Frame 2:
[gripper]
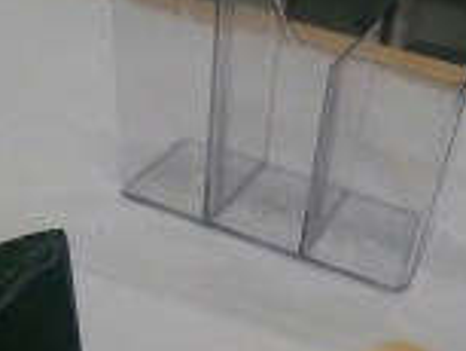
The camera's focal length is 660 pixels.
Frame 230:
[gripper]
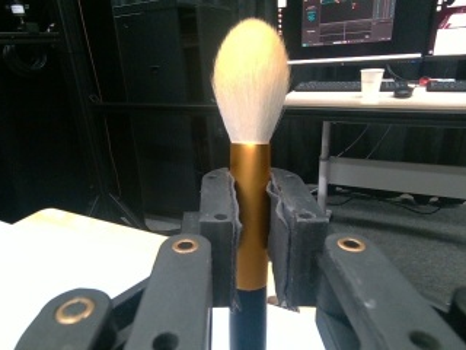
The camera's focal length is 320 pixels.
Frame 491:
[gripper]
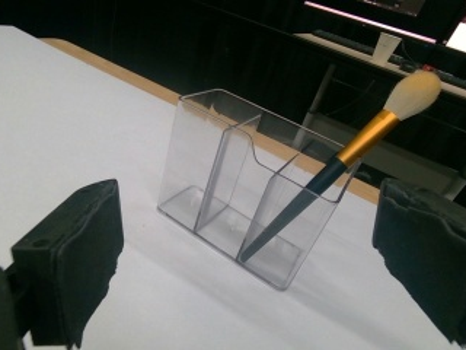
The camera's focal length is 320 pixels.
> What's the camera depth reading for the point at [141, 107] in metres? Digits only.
0.442
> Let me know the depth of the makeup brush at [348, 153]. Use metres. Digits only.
0.224
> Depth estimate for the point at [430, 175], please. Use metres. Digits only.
1.644
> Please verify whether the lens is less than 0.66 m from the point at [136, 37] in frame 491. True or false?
False
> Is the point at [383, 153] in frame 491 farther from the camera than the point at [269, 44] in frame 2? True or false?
True
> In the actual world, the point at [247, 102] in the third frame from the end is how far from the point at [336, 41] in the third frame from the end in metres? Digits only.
0.059
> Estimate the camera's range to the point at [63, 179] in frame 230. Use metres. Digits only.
1.453
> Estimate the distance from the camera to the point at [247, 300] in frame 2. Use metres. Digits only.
0.242
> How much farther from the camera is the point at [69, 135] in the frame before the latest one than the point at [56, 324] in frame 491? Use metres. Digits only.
1.371
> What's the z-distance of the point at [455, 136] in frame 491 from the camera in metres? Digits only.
1.666
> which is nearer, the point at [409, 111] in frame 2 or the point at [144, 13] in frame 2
point at [409, 111] in frame 2
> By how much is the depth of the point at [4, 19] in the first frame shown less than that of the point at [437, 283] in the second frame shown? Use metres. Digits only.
0.923
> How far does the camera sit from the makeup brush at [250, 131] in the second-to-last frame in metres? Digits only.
0.099
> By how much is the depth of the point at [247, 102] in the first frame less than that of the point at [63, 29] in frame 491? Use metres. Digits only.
1.133
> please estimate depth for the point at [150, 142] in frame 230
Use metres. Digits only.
1.595
